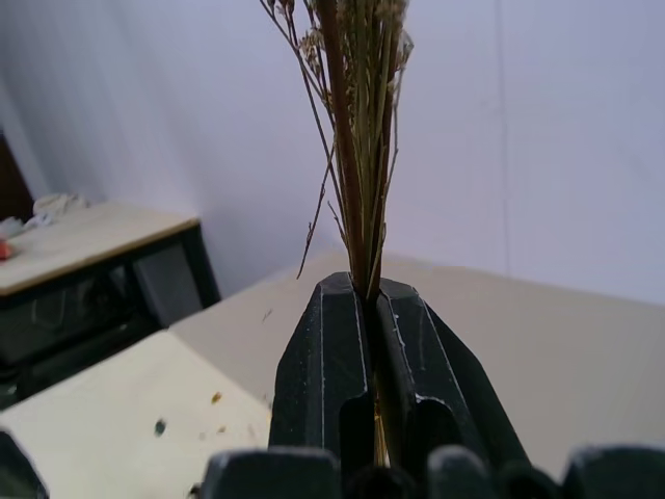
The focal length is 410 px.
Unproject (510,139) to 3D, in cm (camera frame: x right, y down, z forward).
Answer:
(23.7, -14.2, 52.4)

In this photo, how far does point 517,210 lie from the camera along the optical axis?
0.549 meters

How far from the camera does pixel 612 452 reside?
0.043m

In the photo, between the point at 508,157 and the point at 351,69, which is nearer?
the point at 351,69

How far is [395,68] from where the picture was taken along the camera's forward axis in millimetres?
78

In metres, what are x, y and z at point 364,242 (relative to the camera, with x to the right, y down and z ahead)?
(0.007, -0.001, 0.080)

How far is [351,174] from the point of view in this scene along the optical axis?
7.8 centimetres

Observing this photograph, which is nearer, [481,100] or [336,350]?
[336,350]

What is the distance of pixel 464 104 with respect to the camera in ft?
1.802

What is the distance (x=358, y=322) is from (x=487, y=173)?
1.796 feet

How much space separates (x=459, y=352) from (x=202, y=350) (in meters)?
0.577

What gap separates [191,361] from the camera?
0.570 m

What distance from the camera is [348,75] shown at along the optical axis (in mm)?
77

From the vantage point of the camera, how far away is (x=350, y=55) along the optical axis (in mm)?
76

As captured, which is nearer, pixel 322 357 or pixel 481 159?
pixel 322 357

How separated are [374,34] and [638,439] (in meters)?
0.407

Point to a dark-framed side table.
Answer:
(94, 240)

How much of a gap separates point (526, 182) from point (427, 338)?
1.738ft
